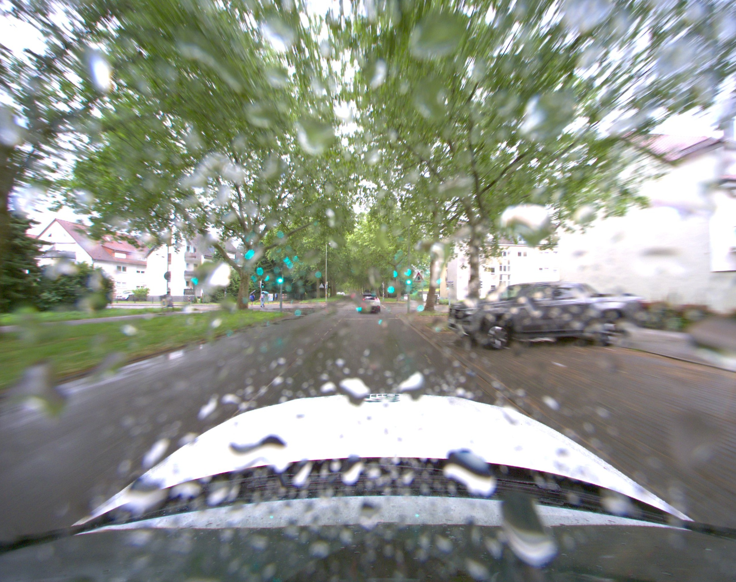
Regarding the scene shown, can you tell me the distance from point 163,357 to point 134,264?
58865 millimetres

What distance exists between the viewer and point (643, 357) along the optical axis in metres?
6.16

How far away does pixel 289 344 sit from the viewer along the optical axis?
8373 millimetres

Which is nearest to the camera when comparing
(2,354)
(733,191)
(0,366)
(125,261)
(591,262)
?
(0,366)

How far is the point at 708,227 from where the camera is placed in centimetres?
1408

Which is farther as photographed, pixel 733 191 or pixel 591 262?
pixel 591 262

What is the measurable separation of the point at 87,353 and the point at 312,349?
198 inches

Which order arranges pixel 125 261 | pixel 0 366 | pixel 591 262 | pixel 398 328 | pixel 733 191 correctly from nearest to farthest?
pixel 0 366 < pixel 398 328 < pixel 733 191 < pixel 591 262 < pixel 125 261

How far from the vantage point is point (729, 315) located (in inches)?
329

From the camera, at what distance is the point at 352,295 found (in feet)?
69.8

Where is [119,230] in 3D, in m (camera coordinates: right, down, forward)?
(-16.20, -3.73, 17.60)

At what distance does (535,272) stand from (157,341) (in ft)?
170

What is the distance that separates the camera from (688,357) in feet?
19.7

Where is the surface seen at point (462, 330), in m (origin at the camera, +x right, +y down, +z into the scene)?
(2.46, 1.11, 7.56)

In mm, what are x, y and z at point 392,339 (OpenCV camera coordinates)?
(627, 1626, 9025)

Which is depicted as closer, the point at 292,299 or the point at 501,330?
the point at 501,330

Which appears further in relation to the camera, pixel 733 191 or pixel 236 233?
pixel 236 233

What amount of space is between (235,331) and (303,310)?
12.7 meters

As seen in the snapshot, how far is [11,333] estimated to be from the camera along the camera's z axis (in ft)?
24.7

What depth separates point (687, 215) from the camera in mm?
14973

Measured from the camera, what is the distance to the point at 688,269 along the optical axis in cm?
1488

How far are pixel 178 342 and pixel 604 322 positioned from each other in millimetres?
12277

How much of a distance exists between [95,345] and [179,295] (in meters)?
42.4
